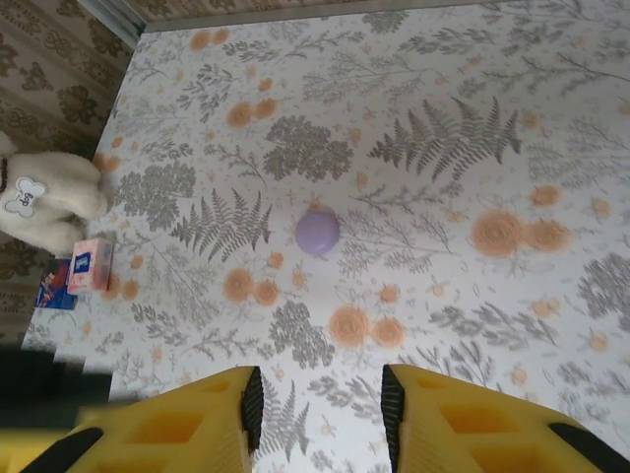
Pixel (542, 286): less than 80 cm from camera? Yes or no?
Yes
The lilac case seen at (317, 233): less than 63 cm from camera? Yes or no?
Yes
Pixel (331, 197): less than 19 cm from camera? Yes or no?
No
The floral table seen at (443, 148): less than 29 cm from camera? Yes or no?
No
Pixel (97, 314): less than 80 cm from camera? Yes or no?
Yes
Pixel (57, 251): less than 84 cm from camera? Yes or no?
Yes
